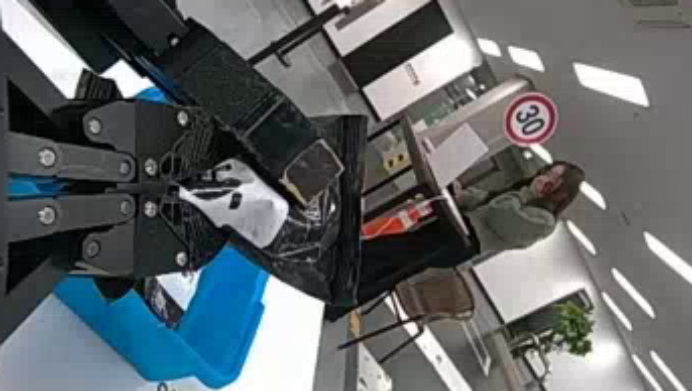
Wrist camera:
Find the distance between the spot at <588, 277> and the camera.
It's about 285.4 in away.

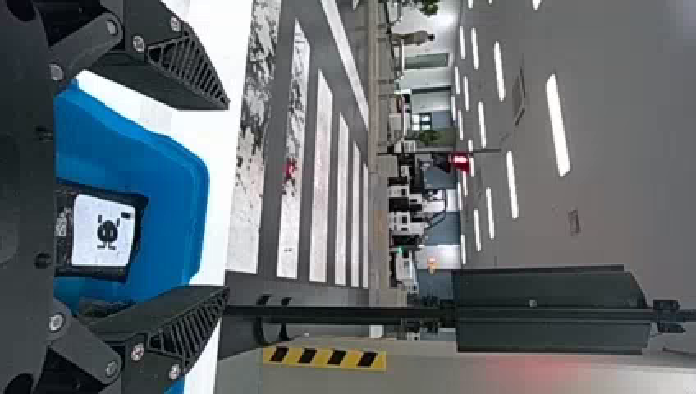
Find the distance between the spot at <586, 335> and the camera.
It's about 54.1 in away.

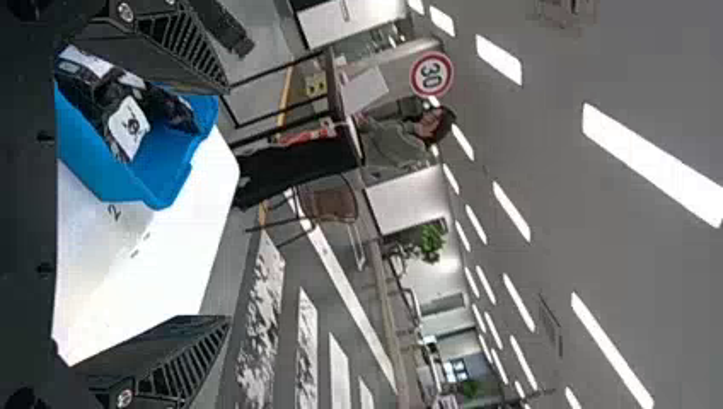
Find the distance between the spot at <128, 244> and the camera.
It's about 18.2 in away.

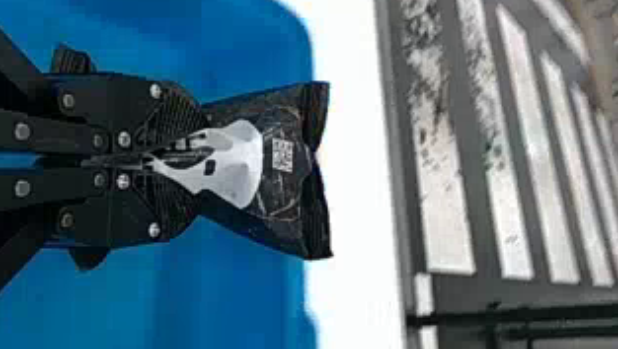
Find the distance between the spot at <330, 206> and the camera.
It's about 15.0 in away.

